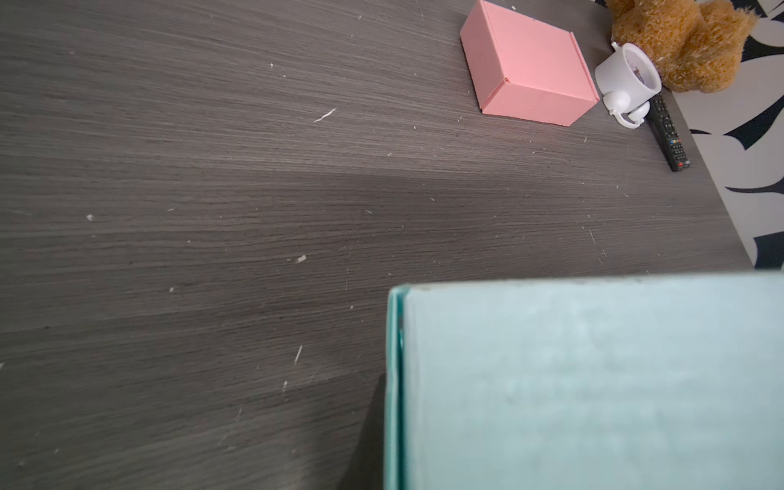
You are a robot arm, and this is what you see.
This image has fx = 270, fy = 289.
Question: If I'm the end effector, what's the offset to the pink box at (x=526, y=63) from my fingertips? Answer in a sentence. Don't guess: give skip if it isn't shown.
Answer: In gripper coordinates, the offset from the fingertips to the pink box at (x=526, y=63) is 5.4 inches to the right, 4.3 inches up and 11.0 inches forward.

